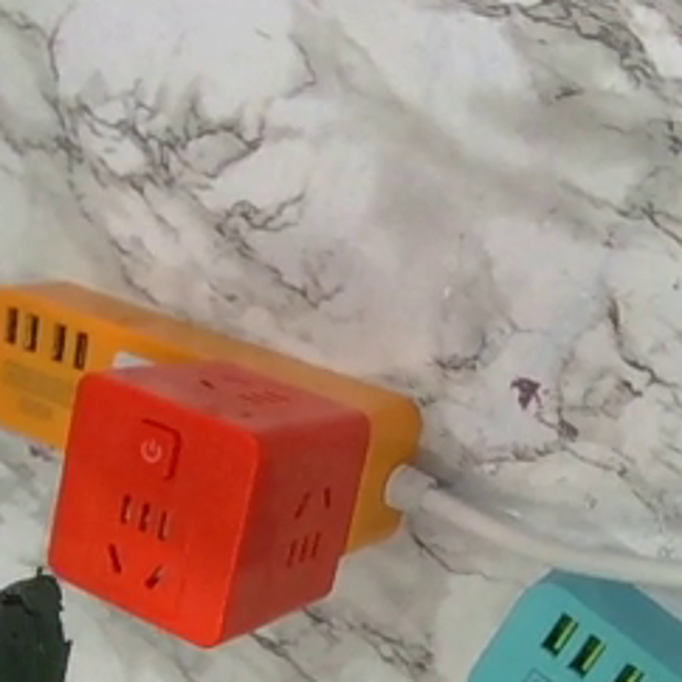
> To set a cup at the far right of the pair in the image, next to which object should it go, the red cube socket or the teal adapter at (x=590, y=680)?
The teal adapter
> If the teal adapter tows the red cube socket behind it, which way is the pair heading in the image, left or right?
Right
